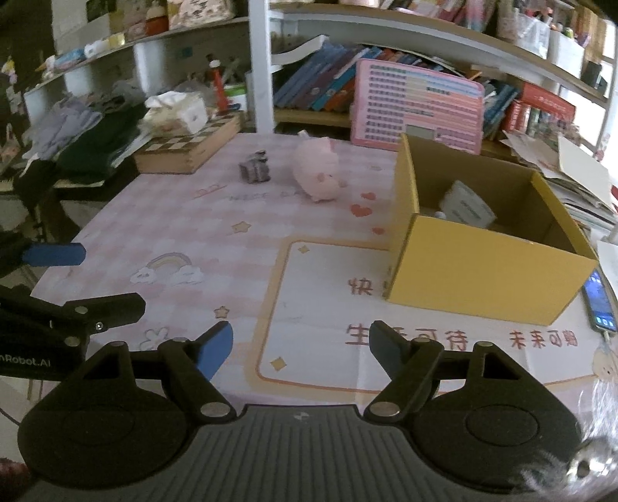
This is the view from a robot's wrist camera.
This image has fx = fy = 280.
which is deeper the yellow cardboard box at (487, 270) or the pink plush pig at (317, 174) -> The pink plush pig
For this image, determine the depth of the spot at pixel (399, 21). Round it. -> 47 cm
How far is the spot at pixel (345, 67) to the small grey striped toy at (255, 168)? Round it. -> 38 cm
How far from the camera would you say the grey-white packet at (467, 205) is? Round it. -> 33 cm
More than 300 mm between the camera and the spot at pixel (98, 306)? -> No
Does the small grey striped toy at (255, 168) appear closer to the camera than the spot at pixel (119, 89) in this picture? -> Yes
